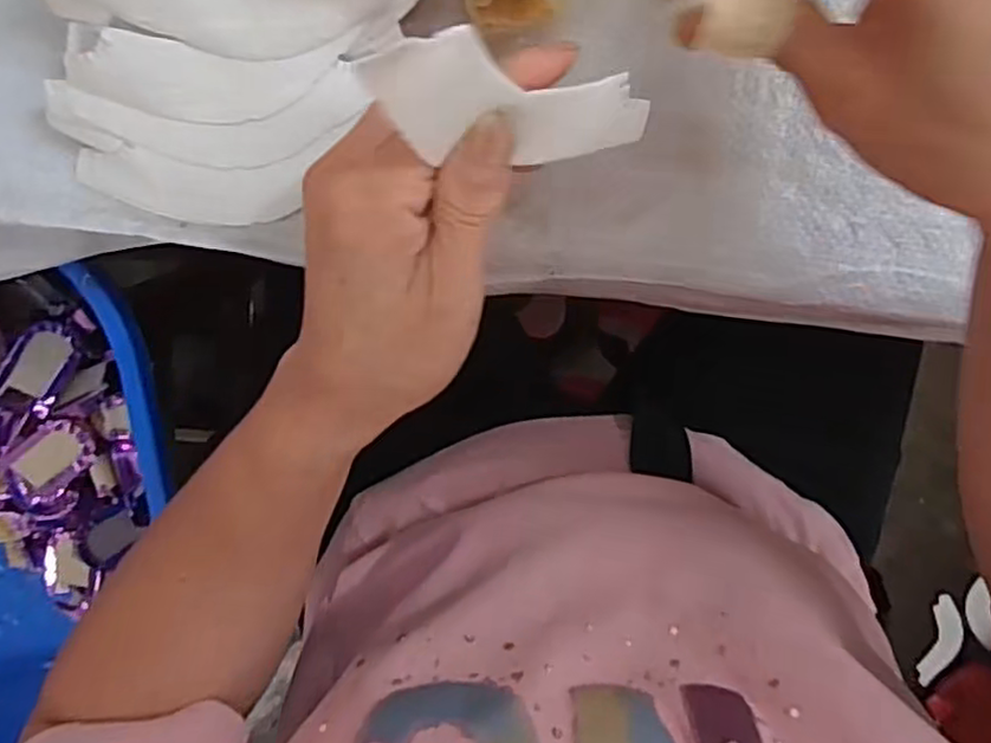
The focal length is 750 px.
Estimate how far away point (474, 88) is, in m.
0.196
